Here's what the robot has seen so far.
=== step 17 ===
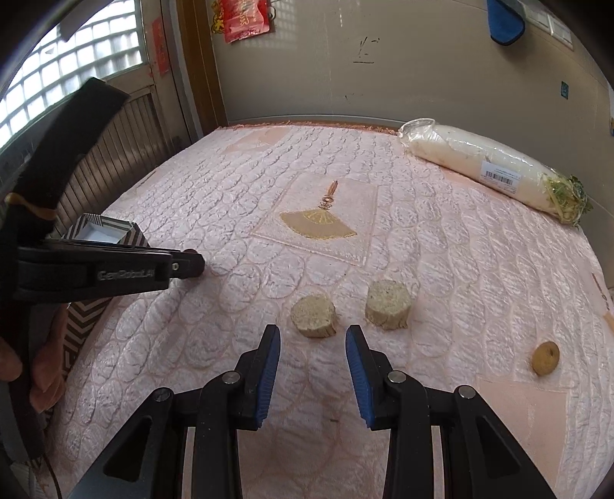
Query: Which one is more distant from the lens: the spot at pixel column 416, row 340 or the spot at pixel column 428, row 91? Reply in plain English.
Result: When the spot at pixel column 416, row 340 and the spot at pixel column 428, row 91 are compared by camera distance, the farther is the spot at pixel column 428, row 91.
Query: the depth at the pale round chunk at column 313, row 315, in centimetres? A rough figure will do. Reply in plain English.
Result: Along the camera's viewing axis, the pale round chunk at column 313, row 315 is 14 cm out.
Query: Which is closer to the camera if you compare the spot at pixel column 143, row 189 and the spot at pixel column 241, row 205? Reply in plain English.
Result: Between the spot at pixel column 143, row 189 and the spot at pixel column 241, row 205, the one more in the foreground is the spot at pixel column 241, row 205.
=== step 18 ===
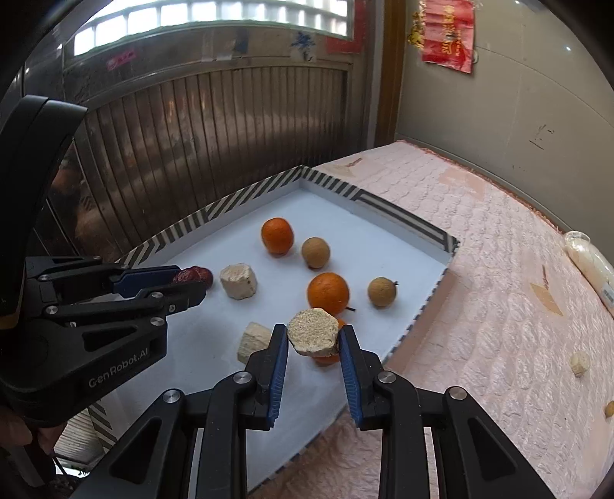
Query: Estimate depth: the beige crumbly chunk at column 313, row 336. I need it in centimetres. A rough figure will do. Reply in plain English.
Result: Relative to the camera, the beige crumbly chunk at column 313, row 336 sits at a depth of 11 cm.
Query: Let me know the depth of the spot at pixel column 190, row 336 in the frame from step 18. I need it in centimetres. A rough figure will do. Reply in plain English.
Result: Along the camera's viewing axis, the spot at pixel column 190, row 336 in the frame from step 18 is 17 cm out.
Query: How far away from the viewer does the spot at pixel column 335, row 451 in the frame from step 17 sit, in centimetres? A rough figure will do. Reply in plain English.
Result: Measured from the camera, the spot at pixel column 335, row 451 in the frame from step 17 is 10 cm away.
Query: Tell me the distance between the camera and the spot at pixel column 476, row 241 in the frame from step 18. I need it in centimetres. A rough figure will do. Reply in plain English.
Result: The camera's distance to the spot at pixel column 476, row 241 in the frame from step 18 comes out to 26 cm.
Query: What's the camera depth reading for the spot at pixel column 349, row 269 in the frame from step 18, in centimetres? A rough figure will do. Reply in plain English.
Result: The spot at pixel column 349, row 269 in the frame from step 18 sits 22 cm from the camera.
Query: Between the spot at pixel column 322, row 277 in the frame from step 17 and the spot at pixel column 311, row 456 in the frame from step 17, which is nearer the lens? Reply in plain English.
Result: Between the spot at pixel column 311, row 456 in the frame from step 17 and the spot at pixel column 322, row 277 in the frame from step 17, the one more in the foreground is the spot at pixel column 311, row 456 in the frame from step 17.
